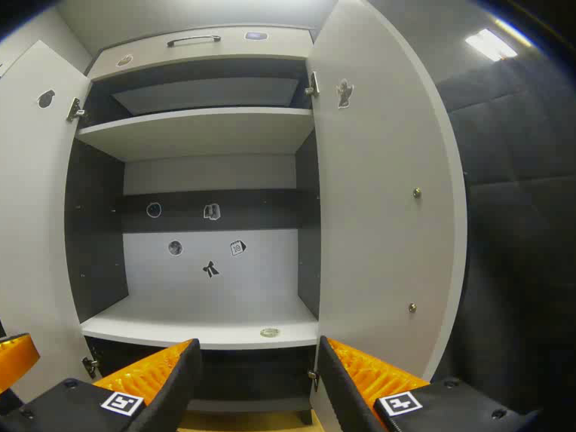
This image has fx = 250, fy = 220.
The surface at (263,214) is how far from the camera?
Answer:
~647 mm
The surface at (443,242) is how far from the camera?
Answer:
~139 mm
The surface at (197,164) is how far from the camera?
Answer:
~623 mm
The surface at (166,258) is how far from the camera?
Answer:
~589 mm
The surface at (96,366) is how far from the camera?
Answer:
~278 mm
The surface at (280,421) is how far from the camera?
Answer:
~360 mm
